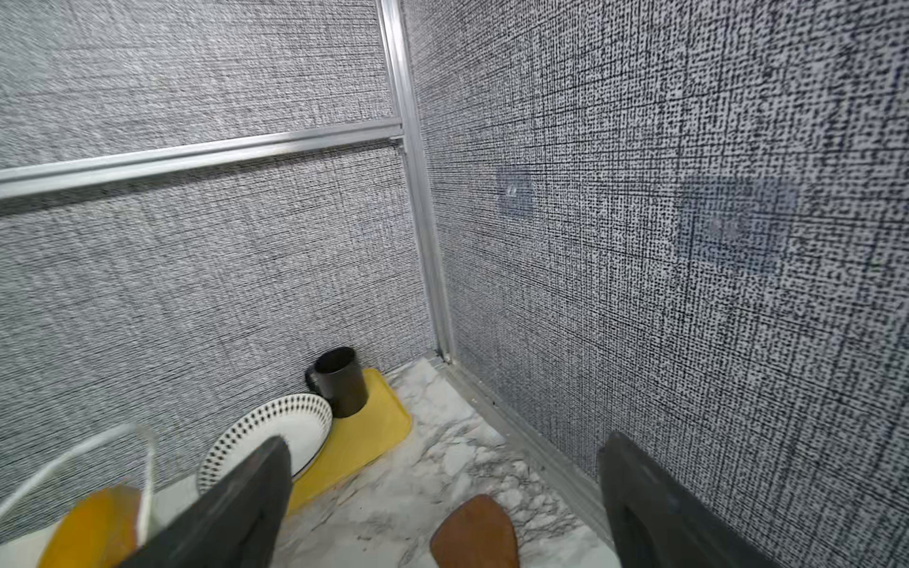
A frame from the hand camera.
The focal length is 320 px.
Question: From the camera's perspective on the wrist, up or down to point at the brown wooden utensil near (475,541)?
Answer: Down

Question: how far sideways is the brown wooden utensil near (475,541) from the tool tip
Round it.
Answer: 4 centimetres to the right

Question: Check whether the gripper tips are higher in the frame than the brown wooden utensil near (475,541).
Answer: Yes

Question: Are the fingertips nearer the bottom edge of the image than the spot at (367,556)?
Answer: No

